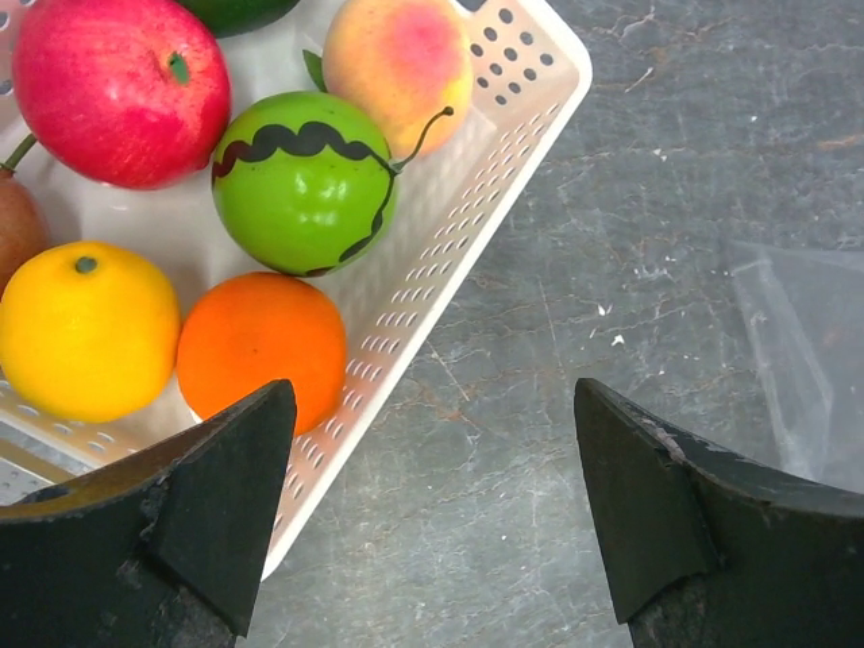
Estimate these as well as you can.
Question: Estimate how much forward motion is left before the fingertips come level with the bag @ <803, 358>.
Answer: 176 millimeters or so.

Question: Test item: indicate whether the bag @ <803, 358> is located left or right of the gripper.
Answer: Confirmed: right.

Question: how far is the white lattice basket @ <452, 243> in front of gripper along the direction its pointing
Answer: Something like 120 millimeters.

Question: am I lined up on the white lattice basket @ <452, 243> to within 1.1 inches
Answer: Nope.

